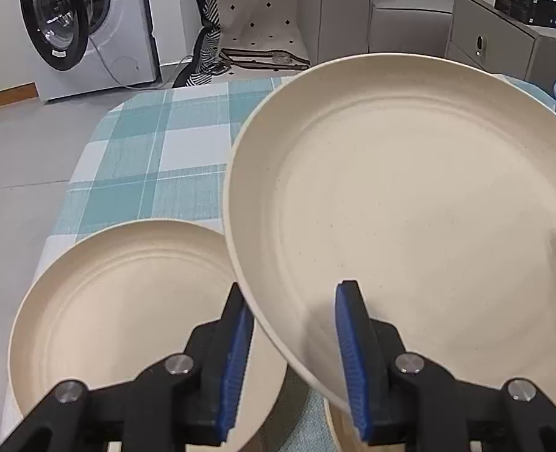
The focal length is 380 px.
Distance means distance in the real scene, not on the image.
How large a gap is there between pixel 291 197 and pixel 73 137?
139.5 centimetres

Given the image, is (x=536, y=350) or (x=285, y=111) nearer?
(x=536, y=350)

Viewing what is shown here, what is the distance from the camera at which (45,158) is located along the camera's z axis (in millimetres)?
1174

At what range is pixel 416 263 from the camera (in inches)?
5.64

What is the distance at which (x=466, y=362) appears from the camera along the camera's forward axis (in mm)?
121

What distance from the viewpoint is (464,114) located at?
0.189 m

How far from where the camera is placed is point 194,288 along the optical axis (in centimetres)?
26.4

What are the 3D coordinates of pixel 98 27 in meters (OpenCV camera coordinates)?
(-0.746, -0.788, 1.238)

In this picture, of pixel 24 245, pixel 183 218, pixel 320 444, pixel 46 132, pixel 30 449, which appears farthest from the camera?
pixel 46 132

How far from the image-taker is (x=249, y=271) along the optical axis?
12.0cm

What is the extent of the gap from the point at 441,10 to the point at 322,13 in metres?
0.455

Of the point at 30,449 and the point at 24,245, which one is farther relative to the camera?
the point at 24,245

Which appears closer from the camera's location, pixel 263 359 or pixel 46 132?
pixel 263 359

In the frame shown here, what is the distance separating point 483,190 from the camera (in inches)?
6.41

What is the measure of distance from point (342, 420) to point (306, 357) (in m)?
0.092

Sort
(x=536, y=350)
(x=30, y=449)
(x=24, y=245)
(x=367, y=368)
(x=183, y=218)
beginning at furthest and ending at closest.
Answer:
(x=24, y=245)
(x=183, y=218)
(x=536, y=350)
(x=367, y=368)
(x=30, y=449)

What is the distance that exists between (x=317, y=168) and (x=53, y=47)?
153.2 centimetres

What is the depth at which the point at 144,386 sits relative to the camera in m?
0.072

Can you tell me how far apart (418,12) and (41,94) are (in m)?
1.651

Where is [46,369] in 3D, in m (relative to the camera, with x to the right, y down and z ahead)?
(-0.164, 0.105, 0.214)

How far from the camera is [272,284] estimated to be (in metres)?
0.130

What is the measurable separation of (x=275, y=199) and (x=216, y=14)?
1972 mm

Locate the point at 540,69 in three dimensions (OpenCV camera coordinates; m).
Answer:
(0.601, -0.347, 0.645)
